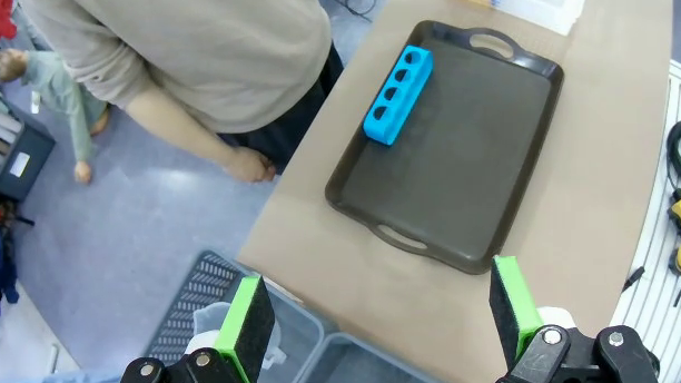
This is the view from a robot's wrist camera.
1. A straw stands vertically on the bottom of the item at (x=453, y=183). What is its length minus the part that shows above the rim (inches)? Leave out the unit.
1
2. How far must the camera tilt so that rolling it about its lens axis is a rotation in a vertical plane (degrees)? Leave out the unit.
68
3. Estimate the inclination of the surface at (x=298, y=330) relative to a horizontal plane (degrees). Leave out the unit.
1
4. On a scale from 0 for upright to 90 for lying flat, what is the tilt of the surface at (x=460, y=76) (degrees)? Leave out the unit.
89
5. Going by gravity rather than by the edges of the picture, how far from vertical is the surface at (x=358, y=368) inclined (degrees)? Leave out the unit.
88
